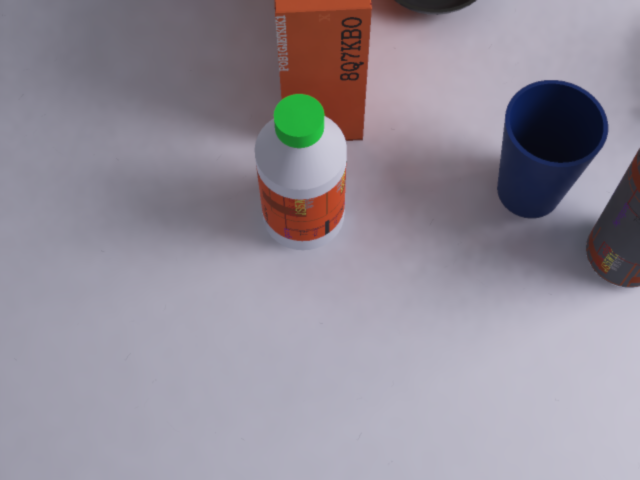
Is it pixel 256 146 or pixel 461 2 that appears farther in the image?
pixel 461 2

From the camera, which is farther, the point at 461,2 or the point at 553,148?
the point at 461,2

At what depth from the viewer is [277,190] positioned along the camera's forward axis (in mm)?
588

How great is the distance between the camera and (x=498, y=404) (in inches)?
24.04

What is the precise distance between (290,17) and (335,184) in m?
0.106

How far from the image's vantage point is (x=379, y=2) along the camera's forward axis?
0.753 metres

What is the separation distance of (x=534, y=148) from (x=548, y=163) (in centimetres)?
8.6

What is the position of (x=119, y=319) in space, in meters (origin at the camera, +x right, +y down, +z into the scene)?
(-0.136, 0.054, 0.638)

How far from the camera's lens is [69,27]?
744 mm

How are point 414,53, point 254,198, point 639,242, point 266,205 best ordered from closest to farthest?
point 639,242 < point 266,205 < point 254,198 < point 414,53

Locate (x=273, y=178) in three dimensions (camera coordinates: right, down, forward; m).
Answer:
(-0.029, -0.038, 0.580)

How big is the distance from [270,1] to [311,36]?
0.186 m

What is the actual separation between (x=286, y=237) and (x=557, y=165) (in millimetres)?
186

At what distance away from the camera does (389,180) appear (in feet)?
2.240

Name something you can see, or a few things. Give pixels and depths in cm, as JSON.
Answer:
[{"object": "cup", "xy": [550, 136], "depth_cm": 65.3}]

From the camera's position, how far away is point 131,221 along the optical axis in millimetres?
670

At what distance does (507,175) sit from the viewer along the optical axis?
2.075 ft

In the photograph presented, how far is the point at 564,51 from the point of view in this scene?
2.399 ft
